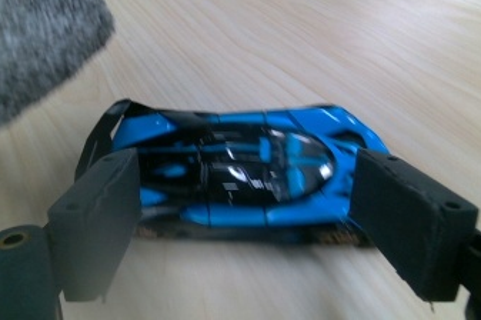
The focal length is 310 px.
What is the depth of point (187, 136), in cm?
14.5
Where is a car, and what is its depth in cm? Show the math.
Location: (247, 172)
Edges: (228, 239), (233, 114)
Span in the image = sqrt((233 - 228)**2 + (239 - 114)**2) = 125 px
Physical span ~ 5.9 cm
Distance from the camera = focal length * physical span / span in the image = 310 * 5.9 / 125 = 14.6 cm
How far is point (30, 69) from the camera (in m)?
0.099
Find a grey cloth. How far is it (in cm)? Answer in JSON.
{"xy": [12, 32], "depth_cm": 10.0}
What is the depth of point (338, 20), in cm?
23.1
